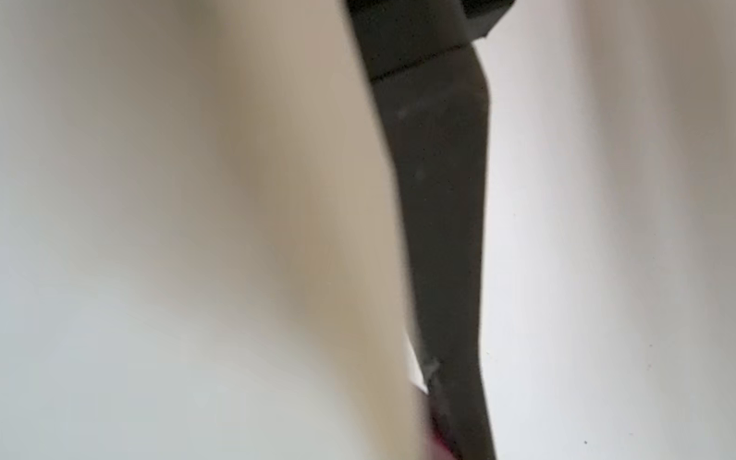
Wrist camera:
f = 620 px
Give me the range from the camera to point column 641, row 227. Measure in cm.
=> 26.3 cm
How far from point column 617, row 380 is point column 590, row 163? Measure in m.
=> 0.085 m
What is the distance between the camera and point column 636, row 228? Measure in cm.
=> 26.3 cm
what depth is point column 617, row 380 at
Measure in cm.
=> 26.2 cm
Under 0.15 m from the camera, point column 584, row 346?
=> nope
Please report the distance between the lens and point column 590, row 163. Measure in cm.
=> 27.0 cm
